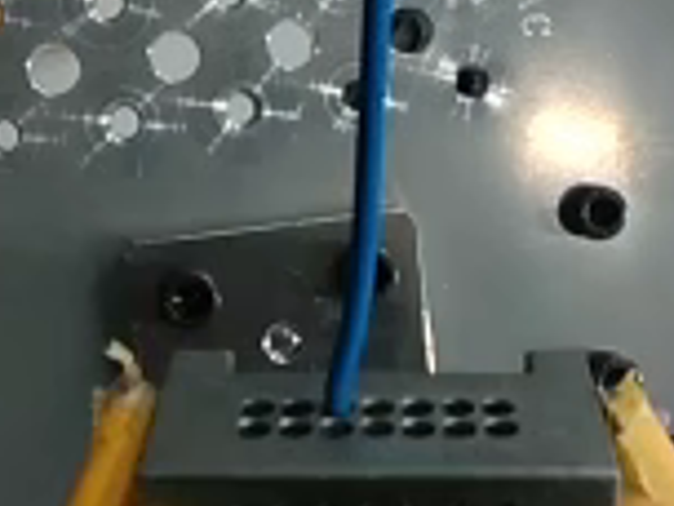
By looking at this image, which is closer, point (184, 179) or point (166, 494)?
point (166, 494)

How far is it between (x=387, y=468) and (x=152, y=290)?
0.121 metres

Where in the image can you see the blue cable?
[387,15]

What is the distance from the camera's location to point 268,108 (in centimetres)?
22.7

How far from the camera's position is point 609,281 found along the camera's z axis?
0.781 feet

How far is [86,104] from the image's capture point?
0.732ft

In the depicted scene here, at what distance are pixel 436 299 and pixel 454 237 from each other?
0.037 ft

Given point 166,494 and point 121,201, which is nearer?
point 166,494

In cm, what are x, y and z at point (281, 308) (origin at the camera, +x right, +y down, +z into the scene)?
(-0.9, 0.9, 22.6)

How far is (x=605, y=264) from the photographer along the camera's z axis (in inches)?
9.36

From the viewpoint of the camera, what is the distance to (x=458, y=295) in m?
0.235

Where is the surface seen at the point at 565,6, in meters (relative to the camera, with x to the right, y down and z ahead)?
(0.040, -0.043, 0.232)

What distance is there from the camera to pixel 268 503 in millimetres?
110

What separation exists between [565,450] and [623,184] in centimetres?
13.2

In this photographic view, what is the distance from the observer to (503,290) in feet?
0.774

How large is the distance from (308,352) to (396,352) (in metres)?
0.015

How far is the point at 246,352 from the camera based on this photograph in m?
0.226
